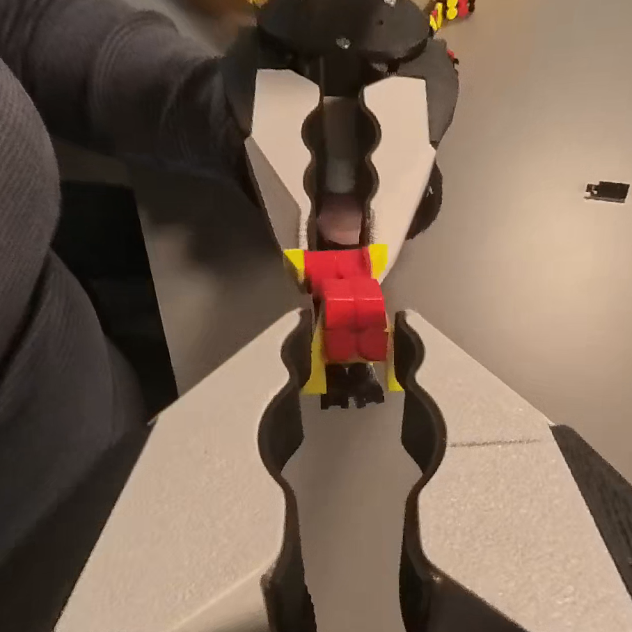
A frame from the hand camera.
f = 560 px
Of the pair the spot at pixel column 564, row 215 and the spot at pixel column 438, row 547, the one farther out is the spot at pixel column 564, row 215.
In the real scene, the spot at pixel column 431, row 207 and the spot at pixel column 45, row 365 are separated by 0.216 meters, point to point.
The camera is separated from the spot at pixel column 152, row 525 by 0.077 meters.
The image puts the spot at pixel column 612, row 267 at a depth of 0.295 meters.
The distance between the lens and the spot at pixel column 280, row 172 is 0.197 meters.
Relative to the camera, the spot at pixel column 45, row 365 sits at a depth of 0.308 meters.
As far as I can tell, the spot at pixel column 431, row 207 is 0.244 meters from the camera.
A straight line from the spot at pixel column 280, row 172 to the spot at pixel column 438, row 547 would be 0.151 meters long.
